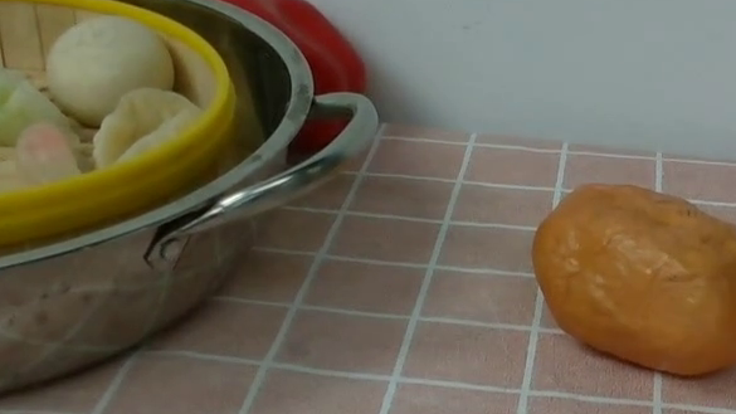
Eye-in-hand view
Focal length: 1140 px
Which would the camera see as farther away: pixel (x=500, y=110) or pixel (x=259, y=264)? The farther one is pixel (x=500, y=110).
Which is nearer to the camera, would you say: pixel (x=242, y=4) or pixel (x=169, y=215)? Pretty sure it's pixel (x=169, y=215).
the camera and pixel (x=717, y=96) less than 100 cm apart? yes
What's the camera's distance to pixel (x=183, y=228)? 39.0 cm, roughly.
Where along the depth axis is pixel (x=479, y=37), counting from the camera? Approximately 59.3 cm.
